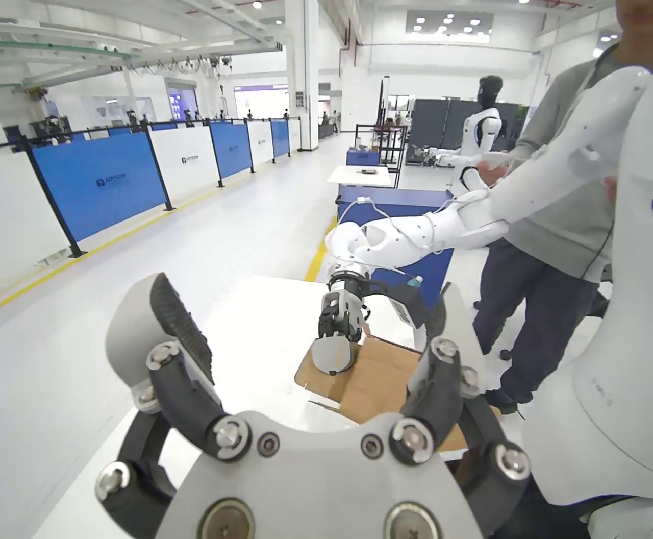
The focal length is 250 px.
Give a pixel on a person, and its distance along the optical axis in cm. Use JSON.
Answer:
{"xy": [561, 246], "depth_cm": 69.1}

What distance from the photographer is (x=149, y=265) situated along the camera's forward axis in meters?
2.216

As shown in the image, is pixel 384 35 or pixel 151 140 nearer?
pixel 151 140

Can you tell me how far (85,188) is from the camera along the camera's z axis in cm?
234.3

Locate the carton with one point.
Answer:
[378,378]

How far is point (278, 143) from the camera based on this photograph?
604.8cm

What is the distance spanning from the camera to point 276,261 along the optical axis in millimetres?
2301

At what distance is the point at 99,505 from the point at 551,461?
2.365 feet

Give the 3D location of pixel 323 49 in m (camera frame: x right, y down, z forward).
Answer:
(0.162, -5.928, 6.140)

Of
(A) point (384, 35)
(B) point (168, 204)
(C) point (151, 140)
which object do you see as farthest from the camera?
(A) point (384, 35)

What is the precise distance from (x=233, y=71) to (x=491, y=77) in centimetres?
630.7

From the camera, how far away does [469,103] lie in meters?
4.846

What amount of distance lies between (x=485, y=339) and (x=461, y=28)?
24.797 feet

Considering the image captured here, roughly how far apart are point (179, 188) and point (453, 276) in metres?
3.740

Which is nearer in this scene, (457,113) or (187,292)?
(187,292)

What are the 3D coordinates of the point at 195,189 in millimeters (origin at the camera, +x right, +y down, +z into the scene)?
(-1937, -1352, 3810)

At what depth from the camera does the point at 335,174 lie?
2.417m

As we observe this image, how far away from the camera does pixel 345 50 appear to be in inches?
232.98

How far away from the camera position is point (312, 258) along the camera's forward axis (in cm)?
233.5
